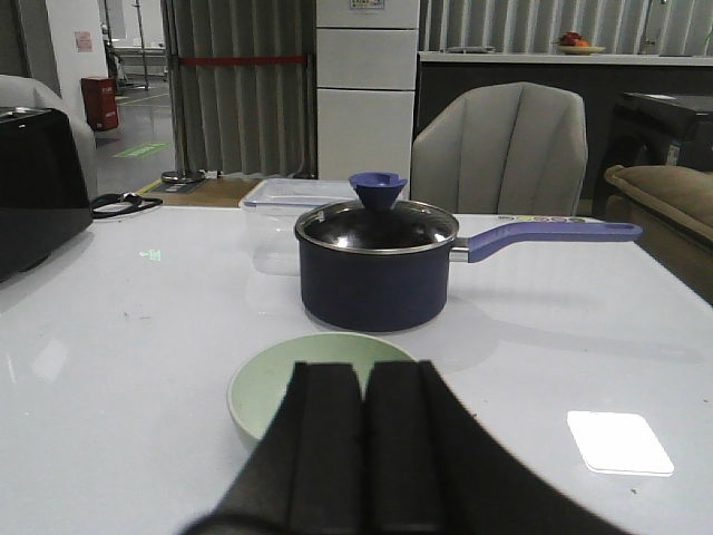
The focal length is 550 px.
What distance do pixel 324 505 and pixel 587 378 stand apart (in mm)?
466

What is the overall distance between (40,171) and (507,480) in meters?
0.714

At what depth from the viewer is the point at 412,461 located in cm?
8.8

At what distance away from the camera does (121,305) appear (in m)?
0.593

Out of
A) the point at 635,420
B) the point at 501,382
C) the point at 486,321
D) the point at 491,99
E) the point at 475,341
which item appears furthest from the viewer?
the point at 491,99

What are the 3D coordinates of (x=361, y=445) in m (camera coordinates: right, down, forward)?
(0.001, 0.031, 0.090)

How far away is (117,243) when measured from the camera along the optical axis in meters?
0.764

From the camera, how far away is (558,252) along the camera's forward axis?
769mm

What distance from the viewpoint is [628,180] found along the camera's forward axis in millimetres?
1673

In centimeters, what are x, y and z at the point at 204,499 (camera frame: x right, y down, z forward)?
(-9.4, 15.5, 35.0)

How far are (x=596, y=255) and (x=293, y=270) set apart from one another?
1.370ft

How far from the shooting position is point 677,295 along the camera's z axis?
64.4cm

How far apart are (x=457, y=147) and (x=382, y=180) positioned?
1.092m

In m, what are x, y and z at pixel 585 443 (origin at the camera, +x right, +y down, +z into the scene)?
(0.171, 0.138, 0.406)

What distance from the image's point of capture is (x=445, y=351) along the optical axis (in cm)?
52.0

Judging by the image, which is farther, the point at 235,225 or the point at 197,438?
the point at 235,225

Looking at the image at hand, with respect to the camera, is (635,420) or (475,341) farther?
(475,341)

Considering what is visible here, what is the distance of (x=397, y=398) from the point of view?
4.07 inches

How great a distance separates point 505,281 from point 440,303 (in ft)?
0.441

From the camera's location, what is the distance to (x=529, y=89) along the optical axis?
1.560 metres

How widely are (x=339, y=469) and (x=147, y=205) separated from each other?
91.0 cm

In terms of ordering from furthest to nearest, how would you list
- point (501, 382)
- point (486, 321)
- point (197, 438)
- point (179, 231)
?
point (179, 231), point (486, 321), point (501, 382), point (197, 438)

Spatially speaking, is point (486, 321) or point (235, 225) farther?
point (235, 225)
